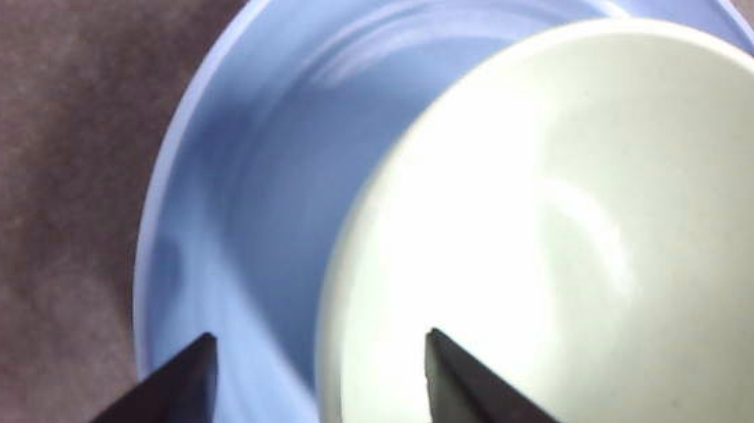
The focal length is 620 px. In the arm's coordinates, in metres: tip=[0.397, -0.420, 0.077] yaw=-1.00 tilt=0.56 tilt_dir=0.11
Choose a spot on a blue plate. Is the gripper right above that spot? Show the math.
Blue plate: pixel (342, 50)
Spot straight below the gripper: (328, 349)
Error right in the picture: about 0.013 m
Error up in the picture: about 0.075 m
Picture right, in the arm's axes = (cos(yaw), sin(yaw)) = (cos(-1.00), sin(-1.00)) = (0.540, -0.841)
Picture up, in the arm's axes = (-sin(yaw), cos(yaw)) = (0.841, 0.540)
Move = error right * picture right + error up * picture up = 0.013 * (0.540, -0.841) + 0.075 * (0.841, 0.540) = (0.070, 0.030) m
New position = tip + move = (0.397, -0.420) + (0.070, 0.030) = (0.467, -0.390) m
Length of the move = sqrt(0.070^2 + 0.030^2) = 0.076 m
Lined up (within 0.02 m)? 0.076 >= 0.02, so no
